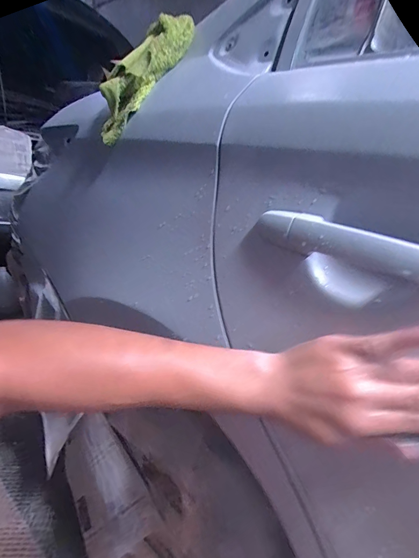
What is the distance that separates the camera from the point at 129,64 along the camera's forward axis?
1.613 feet

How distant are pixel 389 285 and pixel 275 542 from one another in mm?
410

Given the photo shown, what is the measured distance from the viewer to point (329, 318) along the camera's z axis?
330mm

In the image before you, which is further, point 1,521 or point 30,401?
point 1,521

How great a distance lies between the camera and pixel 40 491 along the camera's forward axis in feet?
3.007

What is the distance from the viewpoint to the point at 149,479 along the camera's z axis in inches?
23.39

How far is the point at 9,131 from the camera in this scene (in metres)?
1.433

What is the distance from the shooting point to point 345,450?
31.5 cm

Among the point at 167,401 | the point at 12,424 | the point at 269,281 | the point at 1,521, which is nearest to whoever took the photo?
the point at 167,401

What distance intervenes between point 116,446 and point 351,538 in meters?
0.431

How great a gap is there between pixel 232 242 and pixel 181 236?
0.292ft

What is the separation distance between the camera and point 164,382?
0.292m

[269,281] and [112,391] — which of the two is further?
[269,281]

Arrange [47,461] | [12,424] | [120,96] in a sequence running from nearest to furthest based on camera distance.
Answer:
[120,96], [47,461], [12,424]

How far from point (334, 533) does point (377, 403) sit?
182 mm

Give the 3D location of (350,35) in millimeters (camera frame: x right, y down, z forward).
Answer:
(155, -267, 363)

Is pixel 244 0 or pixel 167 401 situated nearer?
pixel 167 401

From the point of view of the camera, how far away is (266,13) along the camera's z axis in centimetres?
44.9

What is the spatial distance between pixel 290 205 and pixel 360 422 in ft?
0.704

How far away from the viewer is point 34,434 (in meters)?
1.089

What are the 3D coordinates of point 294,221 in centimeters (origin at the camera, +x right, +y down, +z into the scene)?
(8.6, -5.8, 33.4)

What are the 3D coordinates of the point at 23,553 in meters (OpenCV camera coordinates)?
(-0.437, 0.648, 0.779)

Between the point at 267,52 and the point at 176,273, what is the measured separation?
31.7 cm
